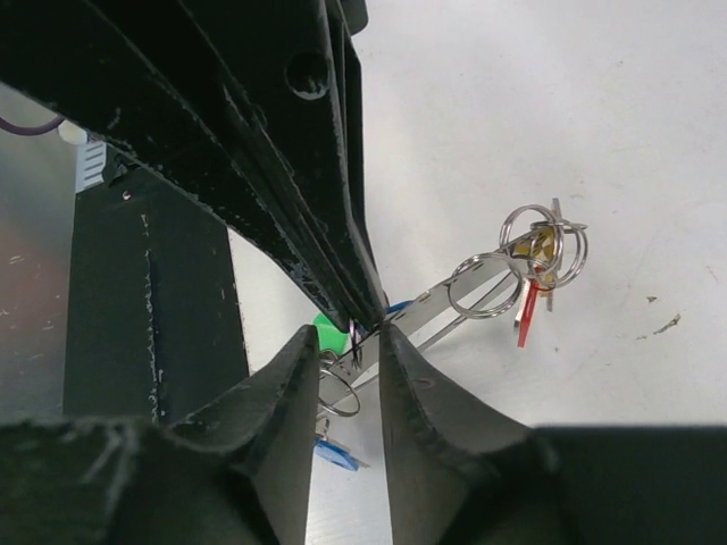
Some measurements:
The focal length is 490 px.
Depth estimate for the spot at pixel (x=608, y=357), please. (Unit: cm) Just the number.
25.8

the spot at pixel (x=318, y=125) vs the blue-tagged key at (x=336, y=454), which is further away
blue-tagged key at (x=336, y=454)

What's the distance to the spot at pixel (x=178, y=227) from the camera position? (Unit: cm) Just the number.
36.4

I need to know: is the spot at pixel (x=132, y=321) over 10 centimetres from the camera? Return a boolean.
True

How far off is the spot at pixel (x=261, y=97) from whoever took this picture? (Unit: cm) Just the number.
8.4

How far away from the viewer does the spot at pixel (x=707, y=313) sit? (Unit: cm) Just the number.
25.8

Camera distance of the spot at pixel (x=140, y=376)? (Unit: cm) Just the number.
31.1

